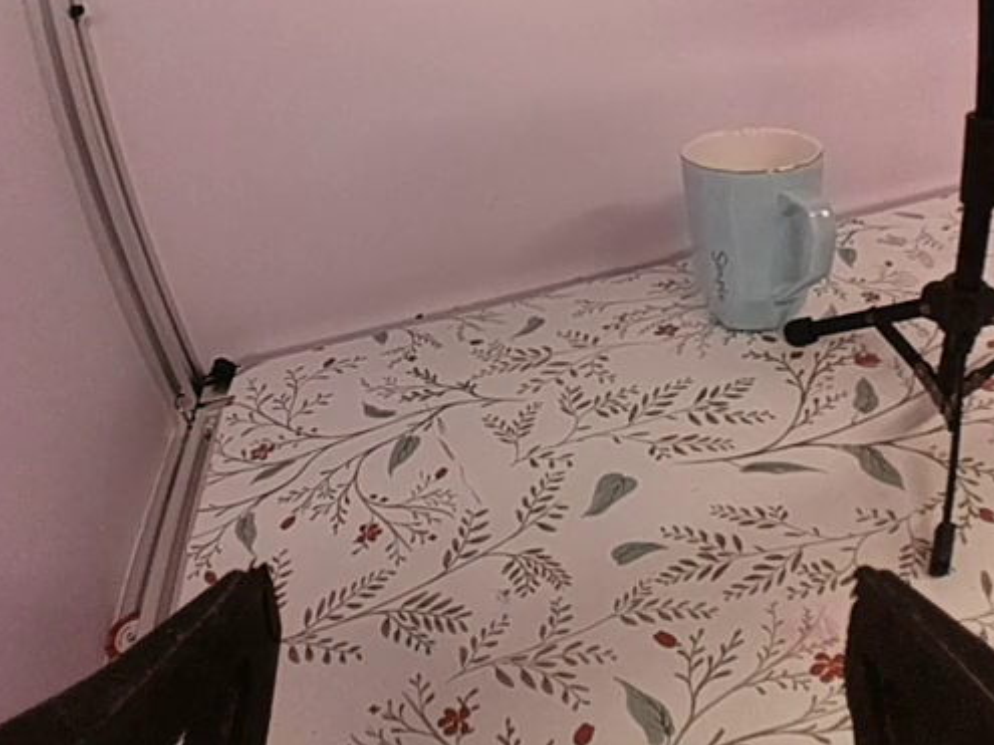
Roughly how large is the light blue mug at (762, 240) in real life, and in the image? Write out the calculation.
Physical size ≈ 12.9 cm
Endpoints: (748, 128), (774, 331)
Size in pixels = √((774 − 748)² + (331 − 128)²) = 205 px
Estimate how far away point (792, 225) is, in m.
0.356
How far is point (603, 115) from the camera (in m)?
0.499
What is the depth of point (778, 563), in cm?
25.8
